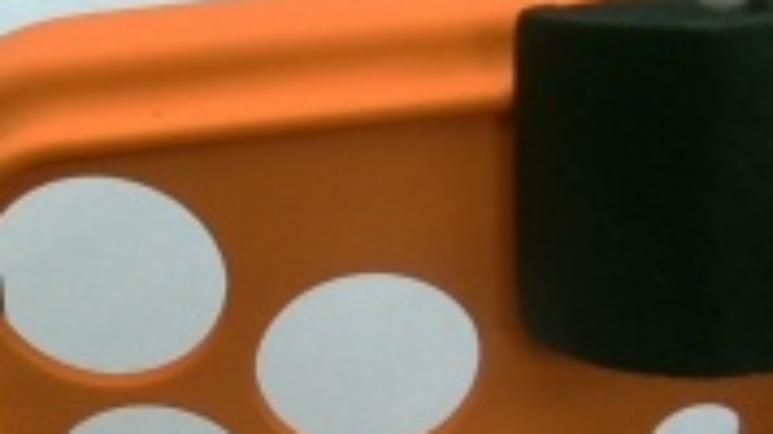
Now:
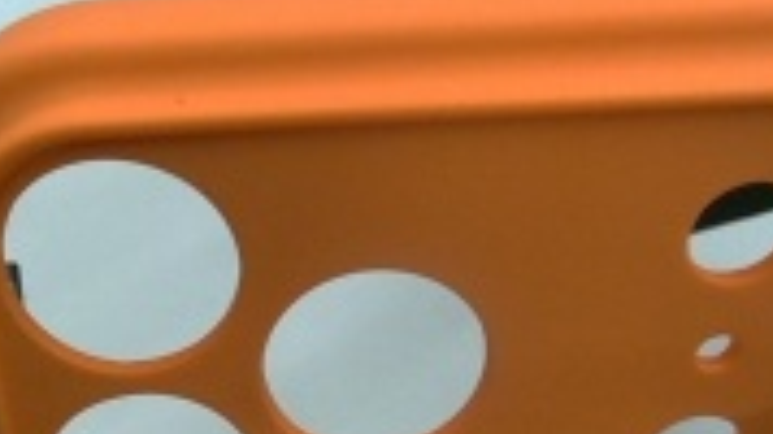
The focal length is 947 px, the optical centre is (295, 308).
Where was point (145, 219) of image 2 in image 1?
[161, 225]
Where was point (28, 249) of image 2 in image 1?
[30, 258]
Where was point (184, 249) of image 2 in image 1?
[203, 258]
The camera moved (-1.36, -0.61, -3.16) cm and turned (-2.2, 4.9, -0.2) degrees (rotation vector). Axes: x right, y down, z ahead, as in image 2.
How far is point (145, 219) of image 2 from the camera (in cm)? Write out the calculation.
Match in image 1: (161, 225)
Lens distortion: small
Without the rotation = (161, 225) rotated by (2.2, -4.9, 0.2) degrees = (77, 186)
Parallax in x = 77 − 145 = -68 px
Pixels from centre = 77 − 295 = -218 px
Depth = (focal length × move right − pixels from centre × move ahead) / parallax = (947 × (-1.36) − (-218) × (-3.16)) / (-68) = (-1287.92 − 688.88) / (-68) = -1976.8 / (-68) = 29.1 cm
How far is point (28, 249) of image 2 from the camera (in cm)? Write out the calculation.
Match in image 1: (30, 258)
Lens distortion: small
Without the rotation = (30, 258) rotated by (2.2, -4.9, 0.2) degrees = (-60, 218)
Parallax in x = -60 − 28 = -88 px
Pixels from centre = -60 − 295 = -355 px
Depth = (focal length × move right − pixels from centre × move ahead) / parallax = (947 × (-1.36) − (-355) × (-3.16)) / (-88) = (-1287.92 − 1121.8) / (-88) = -2409.72 / (-88) = 27.4 cm
